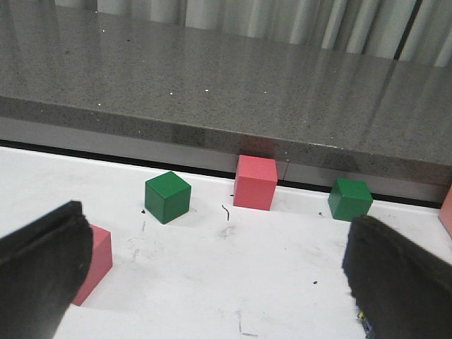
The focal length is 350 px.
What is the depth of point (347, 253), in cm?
9.9
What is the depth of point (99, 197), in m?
0.519
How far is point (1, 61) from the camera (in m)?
0.651
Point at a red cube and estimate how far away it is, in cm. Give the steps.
Location: (99, 258)
Endpoints: (90, 294), (104, 229)
Apparent span = √((104 - 90)² + (294 - 229)²) = 66 px
True span ≈ 7.3 cm
Distance from the camera = focal length · true span / apparent span = 350 · 7.3 / 66 = 38.7 cm
